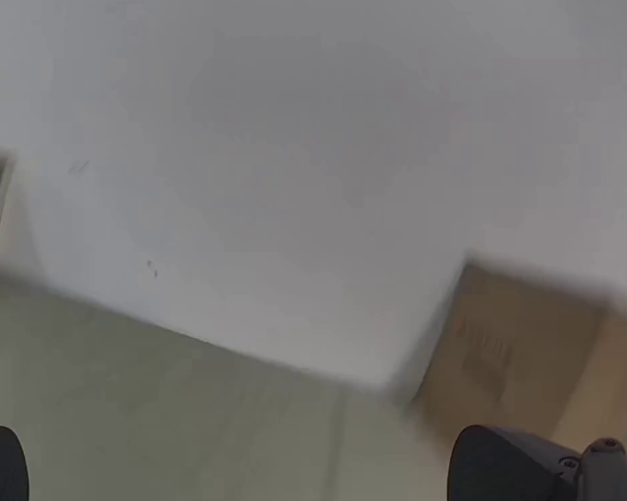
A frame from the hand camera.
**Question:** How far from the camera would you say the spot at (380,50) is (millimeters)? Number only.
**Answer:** 1064

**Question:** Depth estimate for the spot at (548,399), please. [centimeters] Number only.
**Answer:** 64.1

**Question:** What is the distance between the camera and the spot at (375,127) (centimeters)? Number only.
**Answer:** 109.0

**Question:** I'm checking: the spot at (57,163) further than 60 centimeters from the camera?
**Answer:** Yep

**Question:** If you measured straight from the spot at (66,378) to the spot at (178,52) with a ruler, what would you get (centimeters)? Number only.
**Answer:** 94.5

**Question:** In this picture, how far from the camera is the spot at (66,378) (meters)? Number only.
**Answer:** 0.629

